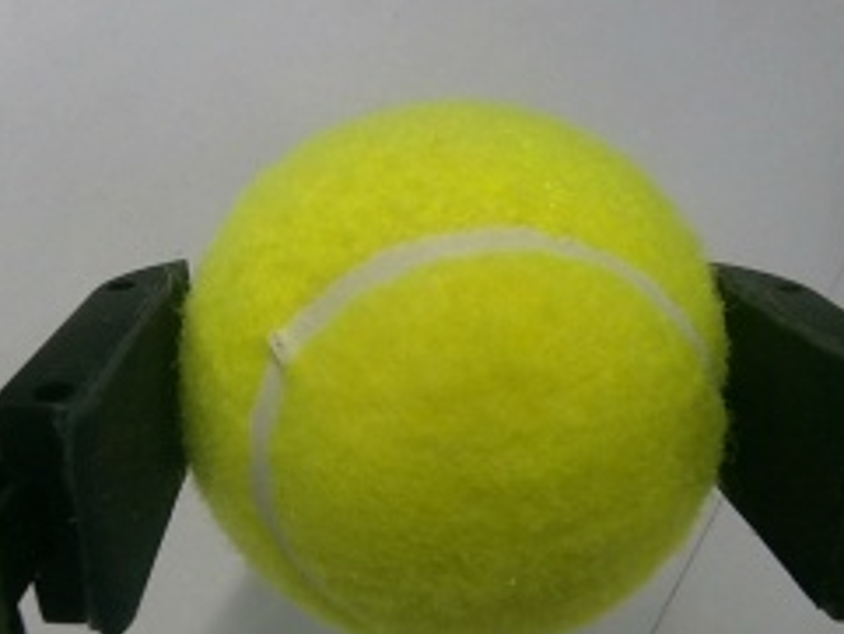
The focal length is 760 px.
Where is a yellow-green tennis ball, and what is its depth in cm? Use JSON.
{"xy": [453, 369], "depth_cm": 8.0}
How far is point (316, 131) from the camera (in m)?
0.20
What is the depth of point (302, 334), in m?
0.08
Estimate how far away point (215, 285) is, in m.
0.09
